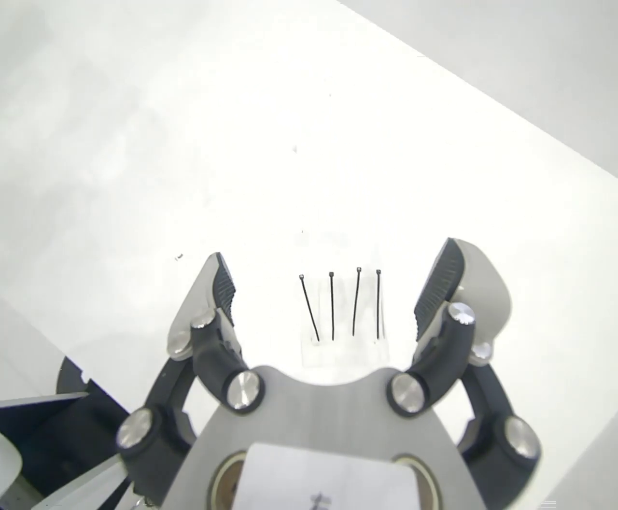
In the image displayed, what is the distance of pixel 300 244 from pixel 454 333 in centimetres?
21.9

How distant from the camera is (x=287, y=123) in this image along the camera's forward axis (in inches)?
11.01

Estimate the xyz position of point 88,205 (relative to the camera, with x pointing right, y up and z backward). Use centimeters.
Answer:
(-32.9, 4.5, -29.6)

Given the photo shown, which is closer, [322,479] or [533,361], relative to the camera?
[322,479]

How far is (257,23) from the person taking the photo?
0.28 m

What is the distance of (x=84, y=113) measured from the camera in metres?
0.30

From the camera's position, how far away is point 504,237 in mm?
253

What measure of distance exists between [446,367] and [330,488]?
4.2 centimetres

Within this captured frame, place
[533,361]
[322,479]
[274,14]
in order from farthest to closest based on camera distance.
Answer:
[274,14]
[533,361]
[322,479]

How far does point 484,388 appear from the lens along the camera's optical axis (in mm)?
69

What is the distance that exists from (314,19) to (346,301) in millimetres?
363

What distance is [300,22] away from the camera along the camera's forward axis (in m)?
0.28

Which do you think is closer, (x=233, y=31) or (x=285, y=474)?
(x=285, y=474)

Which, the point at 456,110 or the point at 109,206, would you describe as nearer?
the point at 456,110

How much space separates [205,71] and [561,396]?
1.940 feet

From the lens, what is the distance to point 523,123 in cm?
25.3

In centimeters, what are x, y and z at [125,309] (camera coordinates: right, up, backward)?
(-27.2, -9.6, -29.0)

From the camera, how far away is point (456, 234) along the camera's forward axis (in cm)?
25.9

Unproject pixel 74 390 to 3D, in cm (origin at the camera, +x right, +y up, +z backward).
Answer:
(-65.4, -39.4, -55.2)

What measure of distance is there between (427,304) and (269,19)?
1.274ft

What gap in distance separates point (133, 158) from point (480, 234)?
18.14 inches

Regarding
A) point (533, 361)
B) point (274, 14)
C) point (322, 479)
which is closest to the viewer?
point (322, 479)

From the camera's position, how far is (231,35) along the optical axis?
0.945 feet
